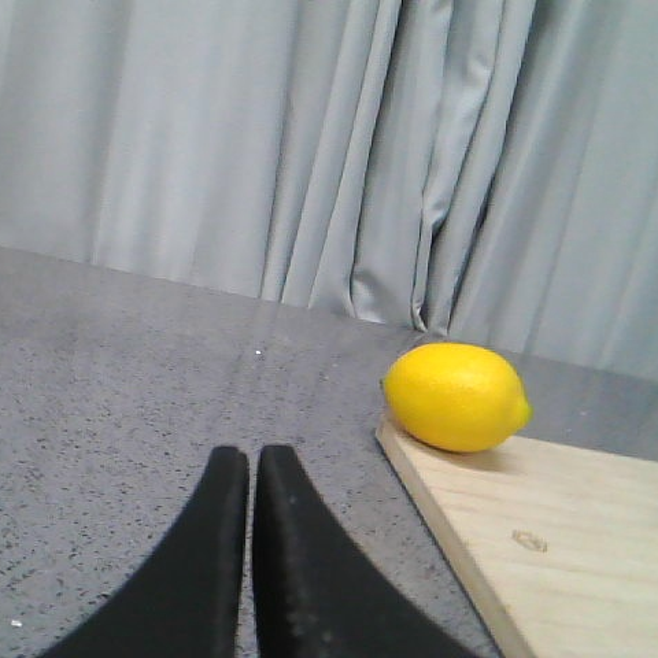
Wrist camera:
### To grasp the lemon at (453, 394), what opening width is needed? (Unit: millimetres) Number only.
76

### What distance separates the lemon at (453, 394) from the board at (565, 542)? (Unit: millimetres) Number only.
96

